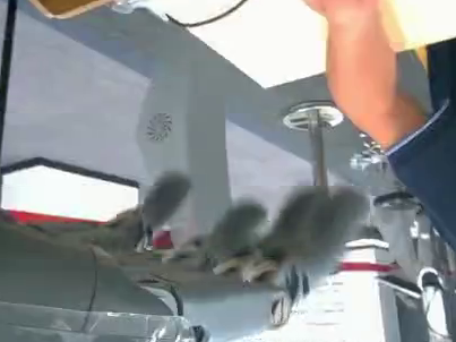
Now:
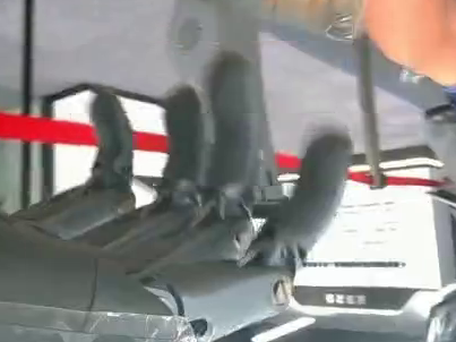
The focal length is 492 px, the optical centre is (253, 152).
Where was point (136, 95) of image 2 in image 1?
[90, 170]
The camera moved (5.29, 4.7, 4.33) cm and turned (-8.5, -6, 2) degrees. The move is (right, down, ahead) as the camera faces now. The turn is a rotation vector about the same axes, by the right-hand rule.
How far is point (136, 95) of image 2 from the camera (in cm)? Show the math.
In image 1: (90, 170)
Lens distortion: small
Corrected for the turn = (90, 170) rotated by (8.5, 6, -2) degrees = (144, 102)
Shift in x = 144 - 136 = 8 px, too small to triangulate
Depth: about 349.4 cm
